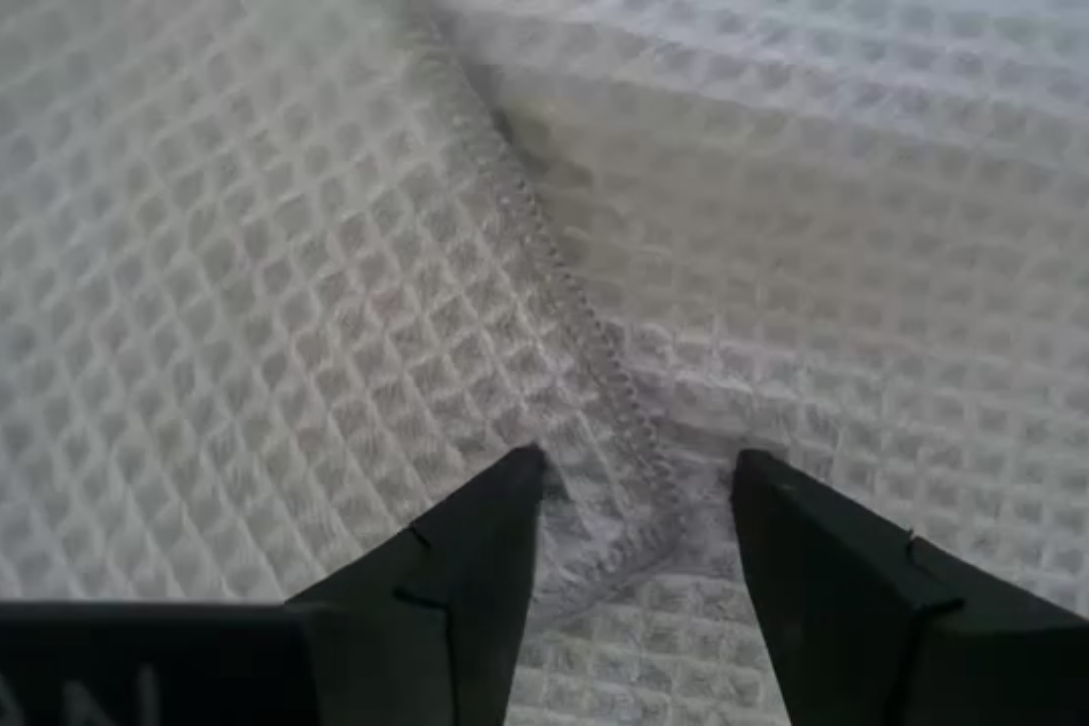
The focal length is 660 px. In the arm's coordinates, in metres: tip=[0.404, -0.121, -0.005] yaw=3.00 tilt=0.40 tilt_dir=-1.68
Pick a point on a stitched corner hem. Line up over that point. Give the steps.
Stitched corner hem: pixel (634, 529)
Going straight down, the gripper lands at: (641, 482)
Offset right in the image ≈ -0.001 m
Offset up in the image ≈ -0.008 m
Image right, in the arm's axes = (cos(yaw), sin(yaw)) = (cos(3.00), sin(3.00)) = (-0.990, 0.141)
Image up, in the arm's axes = (-sin(yaw), cos(yaw)) = (-0.141, -0.990)
Move = offset right × image right + offset up × image up = -0.001 × (-0.990, 0.141) + (-0.008) × (-0.141, -0.990) = (0.002, 0.008) m
Goal = tip + move = (0.404, -0.121) + (0.002, 0.008) = (0.406, -0.113) m
Distance to move = √(0.002² + 0.008²) = 0.008 m
Lined up before the move (within 0.02 m)? 0.008 < 0.02, so yes
